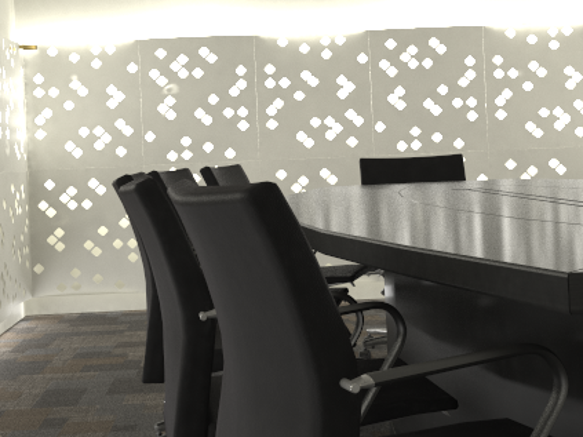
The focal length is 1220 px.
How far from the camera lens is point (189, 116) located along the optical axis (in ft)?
20.6

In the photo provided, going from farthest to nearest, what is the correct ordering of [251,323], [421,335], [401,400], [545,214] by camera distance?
[421,335]
[545,214]
[401,400]
[251,323]

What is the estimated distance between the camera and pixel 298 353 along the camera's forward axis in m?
1.32

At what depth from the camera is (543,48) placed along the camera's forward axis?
636 cm

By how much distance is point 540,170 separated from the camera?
6.36 m

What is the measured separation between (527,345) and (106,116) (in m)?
5.11

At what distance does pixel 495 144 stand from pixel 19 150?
2421 millimetres

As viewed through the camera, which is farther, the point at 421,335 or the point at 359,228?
the point at 421,335

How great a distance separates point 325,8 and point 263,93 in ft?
1.90

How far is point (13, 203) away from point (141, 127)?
83 centimetres

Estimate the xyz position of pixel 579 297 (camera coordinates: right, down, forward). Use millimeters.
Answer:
(280, 76, 1202)

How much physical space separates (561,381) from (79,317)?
508 centimetres

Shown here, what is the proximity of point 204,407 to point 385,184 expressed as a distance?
2.98 m

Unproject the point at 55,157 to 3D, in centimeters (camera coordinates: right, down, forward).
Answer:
(-121, -31, 624)

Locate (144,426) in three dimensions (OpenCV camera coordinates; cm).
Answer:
(-44, 61, 365)

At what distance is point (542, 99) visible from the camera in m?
6.35

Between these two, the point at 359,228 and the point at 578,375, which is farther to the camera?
the point at 359,228

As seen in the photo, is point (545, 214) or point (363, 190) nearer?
point (545, 214)

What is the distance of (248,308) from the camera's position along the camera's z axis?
1397 mm

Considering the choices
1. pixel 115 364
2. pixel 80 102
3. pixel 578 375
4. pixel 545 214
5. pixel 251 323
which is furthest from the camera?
pixel 80 102

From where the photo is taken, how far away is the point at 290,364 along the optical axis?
52.9 inches

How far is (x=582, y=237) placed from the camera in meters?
1.63

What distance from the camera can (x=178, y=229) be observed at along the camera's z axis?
1902 millimetres
